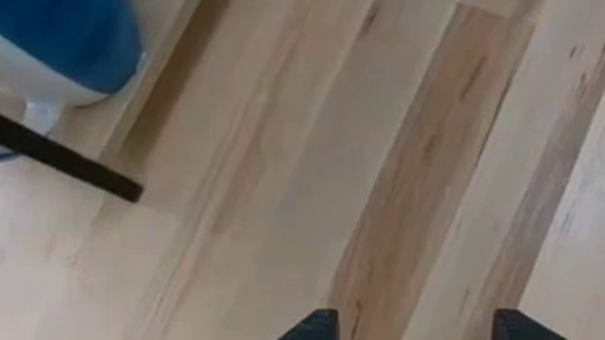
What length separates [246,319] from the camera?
31.1 centimetres

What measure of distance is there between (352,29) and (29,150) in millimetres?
175

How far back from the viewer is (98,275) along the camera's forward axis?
0.339m

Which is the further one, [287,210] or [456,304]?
[287,210]

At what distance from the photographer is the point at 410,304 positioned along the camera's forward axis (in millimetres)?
293

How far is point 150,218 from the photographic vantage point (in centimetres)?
34.2

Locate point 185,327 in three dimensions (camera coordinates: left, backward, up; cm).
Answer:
(5.9, -31.7, -8.0)

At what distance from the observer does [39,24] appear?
0.245m

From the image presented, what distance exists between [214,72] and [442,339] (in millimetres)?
193

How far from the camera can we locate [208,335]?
313 mm

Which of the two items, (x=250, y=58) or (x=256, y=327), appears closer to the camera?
(x=256, y=327)

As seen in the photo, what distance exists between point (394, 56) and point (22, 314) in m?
0.242

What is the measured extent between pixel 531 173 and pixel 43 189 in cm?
26.5

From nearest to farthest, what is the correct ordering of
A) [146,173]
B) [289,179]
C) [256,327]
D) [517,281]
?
[517,281] → [256,327] → [289,179] → [146,173]

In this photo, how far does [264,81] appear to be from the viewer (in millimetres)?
352

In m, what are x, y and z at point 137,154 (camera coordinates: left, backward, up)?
(0.090, -0.357, 0.007)

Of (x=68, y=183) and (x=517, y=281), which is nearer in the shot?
(x=517, y=281)

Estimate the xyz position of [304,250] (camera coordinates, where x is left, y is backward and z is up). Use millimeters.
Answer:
(-2, -315, -41)

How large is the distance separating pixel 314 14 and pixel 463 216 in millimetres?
143

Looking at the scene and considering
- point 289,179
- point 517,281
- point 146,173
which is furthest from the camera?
point 146,173

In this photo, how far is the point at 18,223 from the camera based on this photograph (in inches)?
14.23

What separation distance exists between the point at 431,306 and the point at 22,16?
0.206 m

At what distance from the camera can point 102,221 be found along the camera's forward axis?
1.143 ft
